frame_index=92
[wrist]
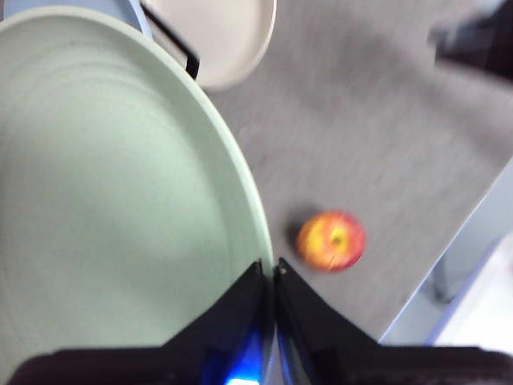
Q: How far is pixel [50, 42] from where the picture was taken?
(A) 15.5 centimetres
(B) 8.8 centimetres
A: A
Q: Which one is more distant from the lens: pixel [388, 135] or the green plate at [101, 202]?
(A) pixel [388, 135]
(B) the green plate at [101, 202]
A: A
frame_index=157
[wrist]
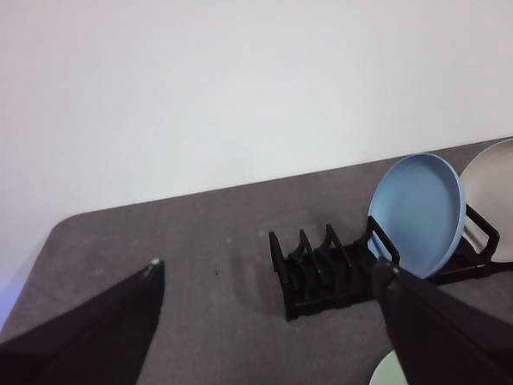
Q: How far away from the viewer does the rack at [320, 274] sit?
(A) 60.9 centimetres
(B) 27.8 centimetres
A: A
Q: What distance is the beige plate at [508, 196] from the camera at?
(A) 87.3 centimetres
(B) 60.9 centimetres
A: B
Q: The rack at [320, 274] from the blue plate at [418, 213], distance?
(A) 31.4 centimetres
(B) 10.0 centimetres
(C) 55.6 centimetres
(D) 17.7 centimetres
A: D
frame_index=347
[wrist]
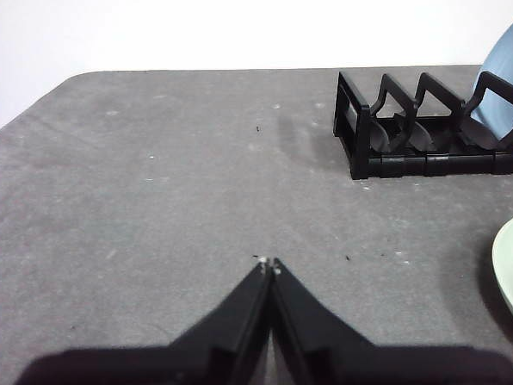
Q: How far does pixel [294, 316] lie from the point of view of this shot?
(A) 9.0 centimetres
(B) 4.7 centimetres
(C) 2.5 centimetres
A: A
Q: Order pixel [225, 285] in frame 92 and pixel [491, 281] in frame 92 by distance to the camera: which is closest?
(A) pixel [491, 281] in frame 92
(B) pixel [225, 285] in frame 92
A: B
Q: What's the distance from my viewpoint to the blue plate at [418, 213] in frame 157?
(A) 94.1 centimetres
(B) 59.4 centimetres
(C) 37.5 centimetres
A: B
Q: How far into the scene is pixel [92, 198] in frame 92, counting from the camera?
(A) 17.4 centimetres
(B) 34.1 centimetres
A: A
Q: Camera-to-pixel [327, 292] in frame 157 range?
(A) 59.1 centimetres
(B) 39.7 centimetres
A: A
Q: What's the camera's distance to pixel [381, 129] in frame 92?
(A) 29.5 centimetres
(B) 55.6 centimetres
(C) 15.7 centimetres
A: B
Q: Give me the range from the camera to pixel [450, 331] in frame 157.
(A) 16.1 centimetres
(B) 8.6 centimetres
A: B
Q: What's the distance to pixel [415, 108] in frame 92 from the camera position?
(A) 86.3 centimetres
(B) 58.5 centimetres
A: B
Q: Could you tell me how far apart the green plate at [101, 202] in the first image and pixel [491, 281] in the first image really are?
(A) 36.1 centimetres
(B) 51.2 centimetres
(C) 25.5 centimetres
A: B
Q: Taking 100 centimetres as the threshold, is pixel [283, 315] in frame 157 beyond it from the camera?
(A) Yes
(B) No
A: B
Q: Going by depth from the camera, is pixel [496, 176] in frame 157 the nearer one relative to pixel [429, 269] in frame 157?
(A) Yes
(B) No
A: B
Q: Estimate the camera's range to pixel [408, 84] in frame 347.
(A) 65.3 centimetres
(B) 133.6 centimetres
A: A
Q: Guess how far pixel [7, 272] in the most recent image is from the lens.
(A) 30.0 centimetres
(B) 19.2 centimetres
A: A
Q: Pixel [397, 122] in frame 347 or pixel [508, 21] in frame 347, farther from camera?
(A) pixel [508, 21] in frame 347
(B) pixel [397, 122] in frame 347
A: A
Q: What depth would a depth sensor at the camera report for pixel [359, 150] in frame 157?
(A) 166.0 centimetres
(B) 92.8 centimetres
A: B
